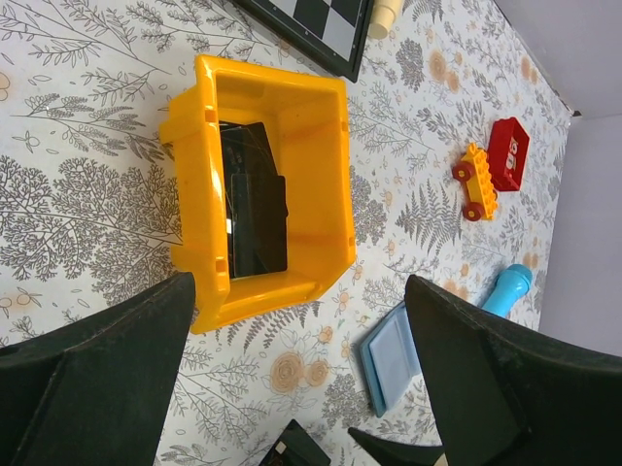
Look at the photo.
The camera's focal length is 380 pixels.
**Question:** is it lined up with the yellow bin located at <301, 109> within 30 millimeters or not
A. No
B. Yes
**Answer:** A. No

